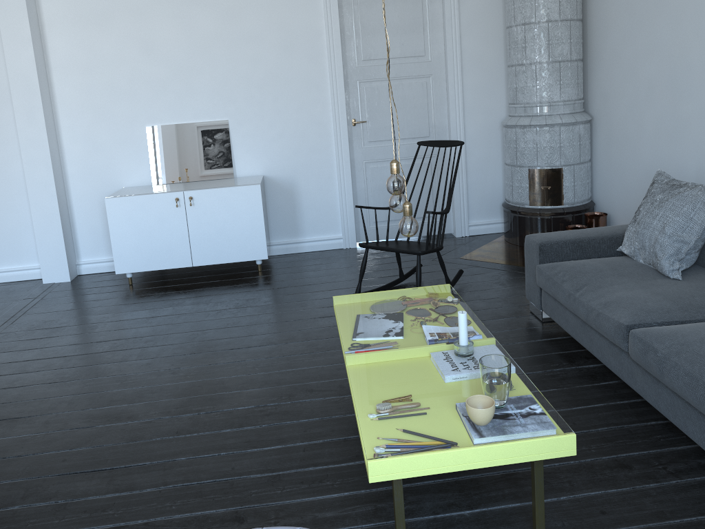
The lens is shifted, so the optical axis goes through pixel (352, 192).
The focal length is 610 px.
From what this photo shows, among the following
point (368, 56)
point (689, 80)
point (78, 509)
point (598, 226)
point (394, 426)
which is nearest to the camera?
point (78, 509)

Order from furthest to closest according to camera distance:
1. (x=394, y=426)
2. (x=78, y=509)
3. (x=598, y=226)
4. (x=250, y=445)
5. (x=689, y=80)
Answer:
(x=394, y=426) → (x=598, y=226) → (x=689, y=80) → (x=250, y=445) → (x=78, y=509)

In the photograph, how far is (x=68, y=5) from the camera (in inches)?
196

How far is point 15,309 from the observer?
448 cm

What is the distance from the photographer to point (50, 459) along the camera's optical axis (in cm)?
252

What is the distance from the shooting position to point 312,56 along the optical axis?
523 centimetres

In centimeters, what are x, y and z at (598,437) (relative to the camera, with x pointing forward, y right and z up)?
(238, 96, -96)

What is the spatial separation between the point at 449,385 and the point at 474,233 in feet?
18.0

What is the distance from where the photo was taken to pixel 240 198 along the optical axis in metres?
4.80

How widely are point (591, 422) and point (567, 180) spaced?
9.02 feet

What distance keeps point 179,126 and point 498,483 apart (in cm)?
398

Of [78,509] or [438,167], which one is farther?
[438,167]

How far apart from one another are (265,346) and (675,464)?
2117 millimetres

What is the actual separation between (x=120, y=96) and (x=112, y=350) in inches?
93.6

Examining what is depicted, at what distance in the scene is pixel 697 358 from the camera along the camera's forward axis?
216 centimetres

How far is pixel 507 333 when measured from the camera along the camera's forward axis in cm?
340

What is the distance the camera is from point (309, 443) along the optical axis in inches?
97.8

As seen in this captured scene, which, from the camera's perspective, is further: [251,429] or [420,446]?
[420,446]

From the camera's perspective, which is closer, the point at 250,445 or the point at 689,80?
the point at 250,445

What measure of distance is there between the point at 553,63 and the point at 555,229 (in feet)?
4.39

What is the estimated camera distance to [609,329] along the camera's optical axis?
2.62m

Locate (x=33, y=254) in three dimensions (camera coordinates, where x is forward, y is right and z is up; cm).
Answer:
(526, -277, -54)

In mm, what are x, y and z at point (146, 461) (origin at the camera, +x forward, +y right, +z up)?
(2451, -834, -1090)
